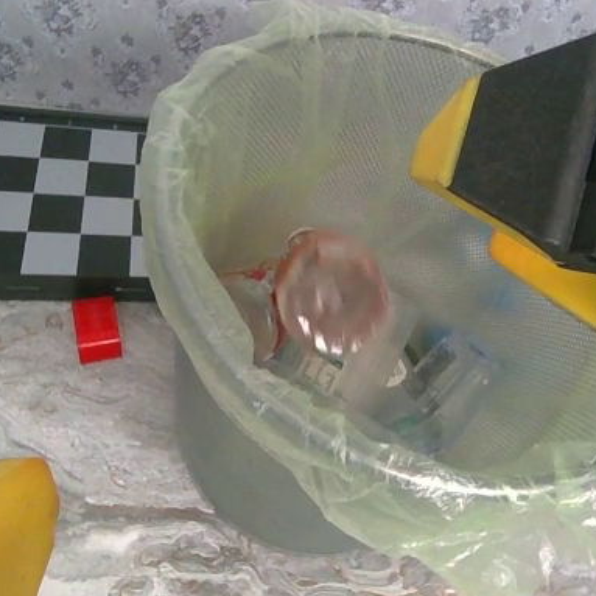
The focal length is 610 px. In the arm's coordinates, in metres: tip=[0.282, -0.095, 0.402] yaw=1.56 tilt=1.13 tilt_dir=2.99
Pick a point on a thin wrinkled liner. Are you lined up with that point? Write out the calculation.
Thin wrinkled liner: pixel (592, 540)
Spot straight below the gripper: below the picture
Offset right in the picture ≈ 0.122 m
Offset up in the picture ≈ 0.026 m
Picture right, in the arm's axes = (cos(yaw), sin(yaw)) = (cos(1.56), sin(1.56)) = (0.011, 1.000)
Picture up, in the arm's axes = (-sin(yaw), cos(yaw)) = (-1.000, 0.011)
Move = offset right * picture right + offset up * picture up = 0.122 * (0.011, 1.000) + 0.026 * (-1.000, 0.011) = (-0.025, 0.122) m
New position = tip + move = (0.282, -0.095) + (-0.025, 0.122) = (0.257, 0.027) m
Distance to move = sqrt((-0.025)^2 + 0.122^2) = 0.125 m
Lined up (within 0.02 m)? 0.125 >= 0.02, so no
